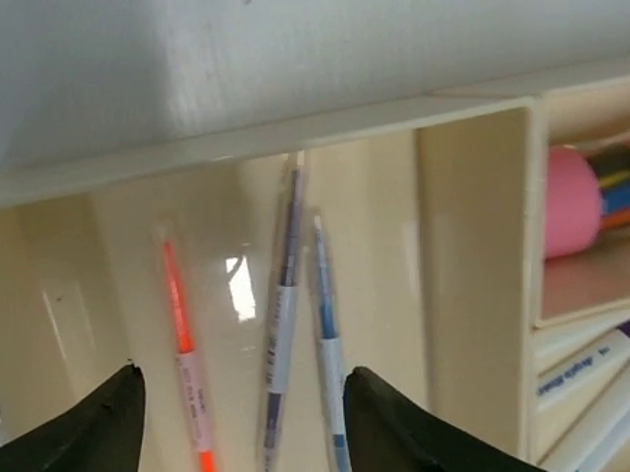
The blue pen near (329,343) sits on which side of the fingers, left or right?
right
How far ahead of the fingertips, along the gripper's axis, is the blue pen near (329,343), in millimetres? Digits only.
63
